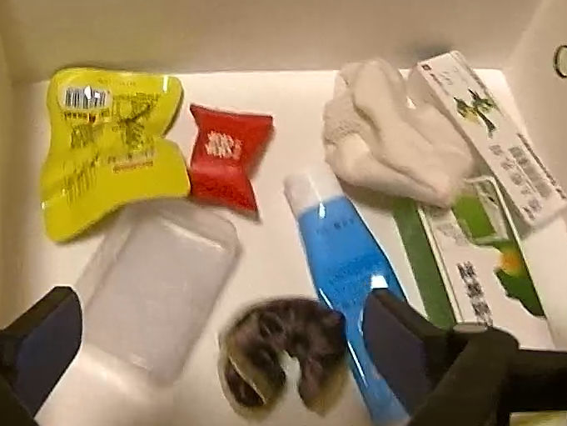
Q: If a visual-servo error is the yellow packet seen at (112, 155)'s pixel position minus the red sachet seen at (228, 143)'s, does the x part of that error point right or left?
A: left
Q: If the image were flipped left-to-right, on which side of the yellow packet seen at (112, 155) would the red sachet seen at (228, 143) be, right or left?
A: left
